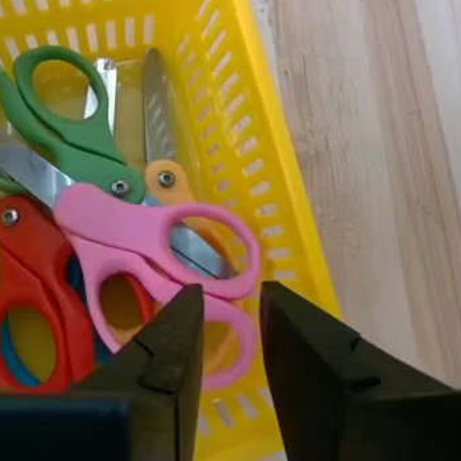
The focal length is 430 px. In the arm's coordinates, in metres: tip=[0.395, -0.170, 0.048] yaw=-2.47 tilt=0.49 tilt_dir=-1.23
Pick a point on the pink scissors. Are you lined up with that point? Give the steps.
Pink scissors: at (148, 241)
Where the gripper would land: (216, 296)
Error right in the image ≈ -0.019 m
Error up in the image ≈ 0.018 m
Image right, in the arm's axes = (cos(yaw), sin(yaw)) = (cos(-2.47), sin(-2.47)) = (-0.783, -0.622)
Image up, in the arm's axes = (-sin(yaw), cos(yaw)) = (0.622, -0.783)
Move = error right × image right + error up × image up = -0.019 × (-0.783, -0.622) + 0.018 × (0.622, -0.783) = (0.026, -0.002) m
Goal = tip + move = (0.395, -0.170) + (0.026, -0.002) = (0.421, -0.172) m
Distance to move = √(0.026² + (-0.002)²) = 0.026 m
Lined up (within 0.02 m)? 0.026 ≥ 0.02, so no
